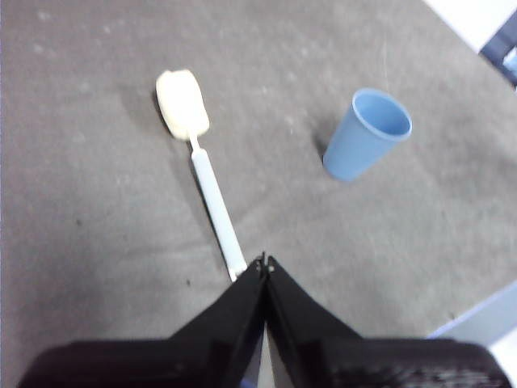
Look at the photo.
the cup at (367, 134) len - 12 cm.
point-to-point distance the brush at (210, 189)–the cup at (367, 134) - 19 cm.
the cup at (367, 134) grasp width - 7 cm.
